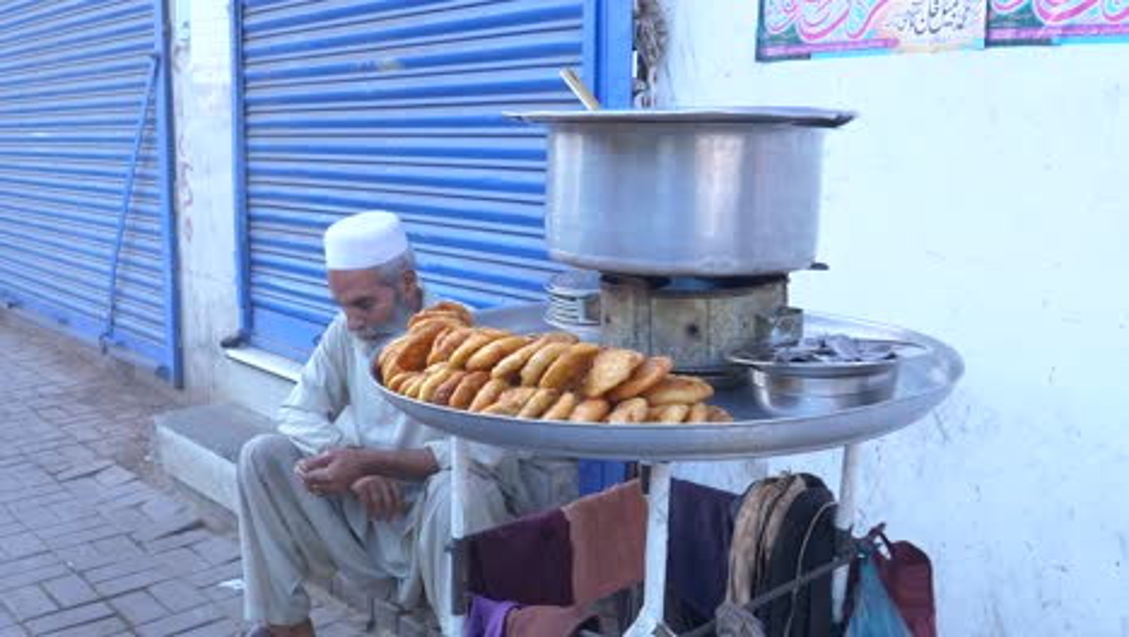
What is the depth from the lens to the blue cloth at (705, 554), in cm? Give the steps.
Edge pixels: (703, 485), (684, 629)
True span across the line of sight ~ 34.2 cm
Apparent span = sqrt((703 - 684)**2 + (629 - 485)**2) = 145 px
Focal length ~ 1080 px
Depth = focal length * true span / apparent span = 1080 * 34.2 / 145 = 254.7 cm
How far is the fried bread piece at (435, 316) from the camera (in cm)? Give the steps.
Edge pixels: (407, 322), (471, 320)
True span across the line of sight ~ 13.7 cm
Apparent span = sqrt((471 - 407)**2 + (322 - 320)**2) = 64 px
Depth = focal length * true span / apparent span = 1080 * 13.7 / 64 = 231.2 cm
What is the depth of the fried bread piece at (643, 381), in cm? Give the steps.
Edge pixels: (615, 401), (666, 356)
True span across the line of sight ~ 11.3 cm
Apparent span = sqrt((666 - 615)**2 + (401 - 356)**2) = 68 px
Depth = focal length * true span / apparent span = 1080 * 11.3 / 68 = 179.5 cm
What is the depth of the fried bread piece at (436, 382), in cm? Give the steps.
Edge pixels: (447, 362), (419, 400)
True span across the line of sight ~ 8.3 cm
Apparent span = sqrt((447 - 419)**2 + (400 - 362)**2) = 47 px
Depth = focal length * true span / apparent span = 1080 * 8.3 / 47 = 190.7 cm
